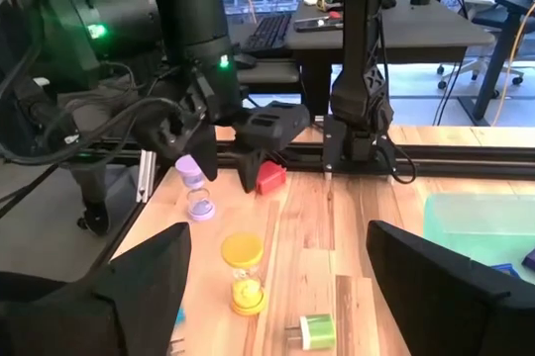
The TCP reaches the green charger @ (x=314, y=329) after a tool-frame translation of 5.0 cm to the right, 20.6 cm down and 15.8 cm forward.
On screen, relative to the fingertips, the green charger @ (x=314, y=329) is lower.
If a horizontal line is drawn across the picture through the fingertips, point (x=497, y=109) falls above it.
